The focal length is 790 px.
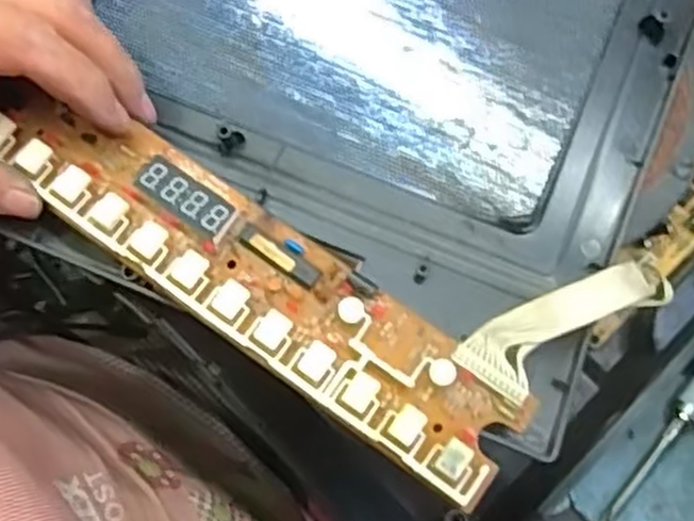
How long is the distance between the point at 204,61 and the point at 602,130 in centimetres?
18.2

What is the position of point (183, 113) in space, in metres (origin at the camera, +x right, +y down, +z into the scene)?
(-0.074, -0.067, 0.356)

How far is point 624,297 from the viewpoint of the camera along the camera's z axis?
31.8 cm

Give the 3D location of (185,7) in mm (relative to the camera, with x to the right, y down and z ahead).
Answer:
(-77, -121, 374)

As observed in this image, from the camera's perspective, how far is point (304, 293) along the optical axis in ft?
0.997

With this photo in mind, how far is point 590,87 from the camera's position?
35.5 centimetres

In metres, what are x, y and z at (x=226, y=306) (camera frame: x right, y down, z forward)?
(-0.046, 0.017, 0.298)

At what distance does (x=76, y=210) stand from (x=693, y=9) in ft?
0.927

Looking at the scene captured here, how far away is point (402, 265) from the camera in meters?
0.336

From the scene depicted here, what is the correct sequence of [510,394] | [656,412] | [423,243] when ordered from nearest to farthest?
1. [510,394]
2. [423,243]
3. [656,412]

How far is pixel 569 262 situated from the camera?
335mm

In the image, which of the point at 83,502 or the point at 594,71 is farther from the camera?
the point at 594,71

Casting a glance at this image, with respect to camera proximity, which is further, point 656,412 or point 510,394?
point 656,412

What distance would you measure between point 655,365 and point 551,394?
7.1 centimetres

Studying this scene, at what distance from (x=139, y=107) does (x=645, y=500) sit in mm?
283

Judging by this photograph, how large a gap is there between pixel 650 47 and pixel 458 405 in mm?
186

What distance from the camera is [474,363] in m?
0.294

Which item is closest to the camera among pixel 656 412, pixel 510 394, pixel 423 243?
pixel 510 394

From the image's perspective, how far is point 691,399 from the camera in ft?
1.199

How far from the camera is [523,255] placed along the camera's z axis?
1.104 ft

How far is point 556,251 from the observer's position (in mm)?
336

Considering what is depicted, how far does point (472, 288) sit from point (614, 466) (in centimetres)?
11.4

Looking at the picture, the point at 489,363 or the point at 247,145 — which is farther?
the point at 247,145
